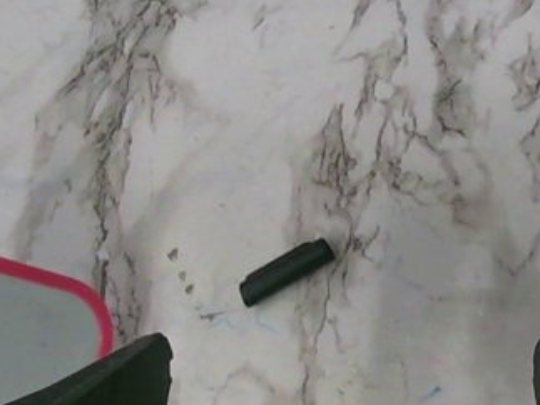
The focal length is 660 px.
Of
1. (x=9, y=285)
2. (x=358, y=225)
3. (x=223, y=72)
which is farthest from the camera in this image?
(x=223, y=72)

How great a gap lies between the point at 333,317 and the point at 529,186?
0.096m

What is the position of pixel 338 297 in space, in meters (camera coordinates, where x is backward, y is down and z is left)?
(-0.271, 0.039, -0.029)

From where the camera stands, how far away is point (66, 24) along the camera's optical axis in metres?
0.384

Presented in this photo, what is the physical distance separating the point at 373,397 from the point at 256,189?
0.353ft

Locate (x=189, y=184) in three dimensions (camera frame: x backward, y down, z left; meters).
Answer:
(-0.318, -0.007, 0.036)

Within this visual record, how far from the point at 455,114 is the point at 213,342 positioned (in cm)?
14.3

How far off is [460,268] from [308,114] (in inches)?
4.00

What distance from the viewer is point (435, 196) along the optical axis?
0.883ft

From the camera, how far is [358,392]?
9.98 inches

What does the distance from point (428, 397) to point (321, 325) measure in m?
0.054

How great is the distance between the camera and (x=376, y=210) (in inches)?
10.92

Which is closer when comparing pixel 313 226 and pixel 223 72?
pixel 313 226

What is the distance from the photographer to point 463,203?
0.263m

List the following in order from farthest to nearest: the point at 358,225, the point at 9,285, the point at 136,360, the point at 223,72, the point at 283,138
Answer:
the point at 223,72 → the point at 283,138 → the point at 358,225 → the point at 9,285 → the point at 136,360

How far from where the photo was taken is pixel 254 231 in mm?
296

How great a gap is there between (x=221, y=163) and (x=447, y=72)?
111 millimetres

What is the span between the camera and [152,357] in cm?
14.3

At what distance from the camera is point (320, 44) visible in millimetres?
317

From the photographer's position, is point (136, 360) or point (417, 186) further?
point (417, 186)

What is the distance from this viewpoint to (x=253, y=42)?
1.090 ft

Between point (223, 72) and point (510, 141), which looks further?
point (223, 72)

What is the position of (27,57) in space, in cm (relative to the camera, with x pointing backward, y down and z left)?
(-38.6, -7.6, 12.8)
